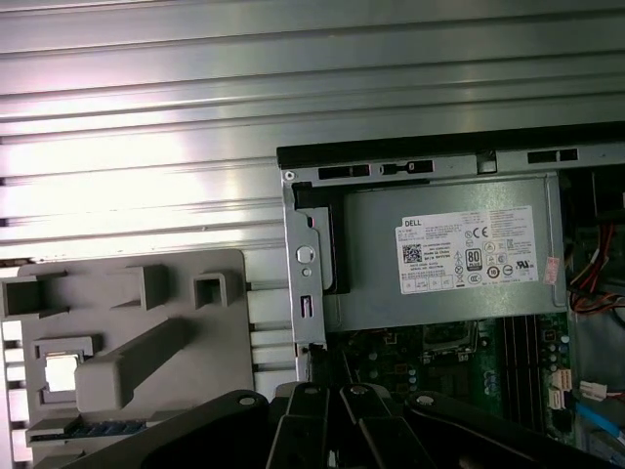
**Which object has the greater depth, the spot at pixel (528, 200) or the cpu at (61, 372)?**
the cpu at (61, 372)

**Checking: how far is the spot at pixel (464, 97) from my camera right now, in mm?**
~366 millimeters

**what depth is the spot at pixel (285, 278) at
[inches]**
~14.7 inches

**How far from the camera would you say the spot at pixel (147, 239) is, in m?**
~0.374 meters

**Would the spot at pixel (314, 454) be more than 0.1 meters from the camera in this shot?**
no

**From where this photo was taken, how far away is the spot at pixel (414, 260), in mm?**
~215 millimeters

